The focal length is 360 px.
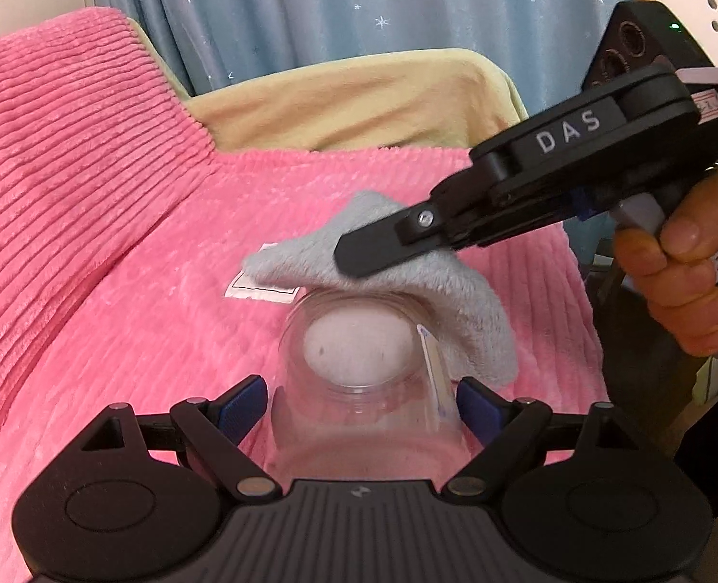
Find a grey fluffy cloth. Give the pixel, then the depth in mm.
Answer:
(466,301), 145 mm

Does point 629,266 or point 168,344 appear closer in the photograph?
point 629,266

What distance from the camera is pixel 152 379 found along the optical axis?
241 millimetres

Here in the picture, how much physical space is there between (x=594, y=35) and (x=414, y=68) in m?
0.394

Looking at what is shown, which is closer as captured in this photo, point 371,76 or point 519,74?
point 371,76

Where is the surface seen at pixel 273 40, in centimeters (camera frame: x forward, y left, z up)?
(59.7, 17.8, 52.2)

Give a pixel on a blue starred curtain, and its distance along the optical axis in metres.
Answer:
[313,28], 0.535 metres

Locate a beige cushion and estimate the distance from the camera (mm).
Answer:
(353,105), 509 mm

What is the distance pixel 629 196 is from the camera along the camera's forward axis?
11.0 cm

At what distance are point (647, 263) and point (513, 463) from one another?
112 millimetres

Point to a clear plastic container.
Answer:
(362, 363)

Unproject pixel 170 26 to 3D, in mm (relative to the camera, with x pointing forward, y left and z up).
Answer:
(512, 391, 550)

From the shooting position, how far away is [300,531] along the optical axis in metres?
0.048

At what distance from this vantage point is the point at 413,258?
0.143 metres

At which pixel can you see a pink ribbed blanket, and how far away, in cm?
[98, 224], 36.5 cm

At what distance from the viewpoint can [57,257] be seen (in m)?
0.304

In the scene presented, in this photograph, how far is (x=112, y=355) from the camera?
267 millimetres

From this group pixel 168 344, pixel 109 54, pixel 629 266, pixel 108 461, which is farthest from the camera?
pixel 109 54

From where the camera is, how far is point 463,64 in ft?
1.383

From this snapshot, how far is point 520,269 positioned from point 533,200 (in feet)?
0.609

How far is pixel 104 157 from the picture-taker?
381mm

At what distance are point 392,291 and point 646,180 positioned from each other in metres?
0.114
